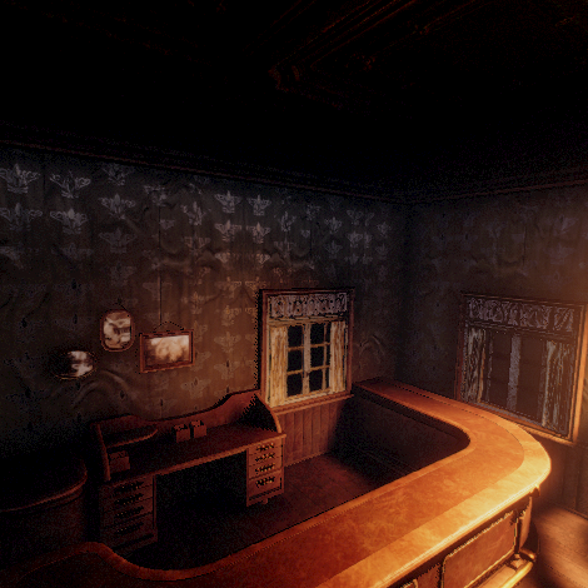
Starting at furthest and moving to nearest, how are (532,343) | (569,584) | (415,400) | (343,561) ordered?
(532,343)
(415,400)
(569,584)
(343,561)

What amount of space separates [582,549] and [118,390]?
198 inches

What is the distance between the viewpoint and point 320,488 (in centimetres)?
497

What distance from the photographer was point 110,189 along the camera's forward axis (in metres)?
4.02

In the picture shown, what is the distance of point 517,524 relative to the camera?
347cm

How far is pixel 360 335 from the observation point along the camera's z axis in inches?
241

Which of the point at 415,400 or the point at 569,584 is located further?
the point at 415,400

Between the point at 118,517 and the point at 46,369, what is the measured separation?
1.52 meters

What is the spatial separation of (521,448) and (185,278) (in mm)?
4001

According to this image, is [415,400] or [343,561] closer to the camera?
[343,561]

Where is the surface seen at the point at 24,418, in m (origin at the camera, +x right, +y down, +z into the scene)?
(-2.50, 1.16, 3.78)

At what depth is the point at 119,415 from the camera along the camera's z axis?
13.7 feet

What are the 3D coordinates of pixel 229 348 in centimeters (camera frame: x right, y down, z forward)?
(-78, 66, 490)

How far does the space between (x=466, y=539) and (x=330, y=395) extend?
116 inches

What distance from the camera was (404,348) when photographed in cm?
656

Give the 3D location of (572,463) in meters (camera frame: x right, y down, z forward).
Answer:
(3.24, 1.97, 4.50)

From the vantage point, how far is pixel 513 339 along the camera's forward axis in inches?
200

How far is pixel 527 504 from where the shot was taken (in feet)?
11.8

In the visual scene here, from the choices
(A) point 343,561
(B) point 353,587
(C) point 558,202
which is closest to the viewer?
(B) point 353,587

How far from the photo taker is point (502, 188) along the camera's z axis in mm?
5089

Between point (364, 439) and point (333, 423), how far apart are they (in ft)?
1.75

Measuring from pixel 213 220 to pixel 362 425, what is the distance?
11.9ft

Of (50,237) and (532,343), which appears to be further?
(532,343)
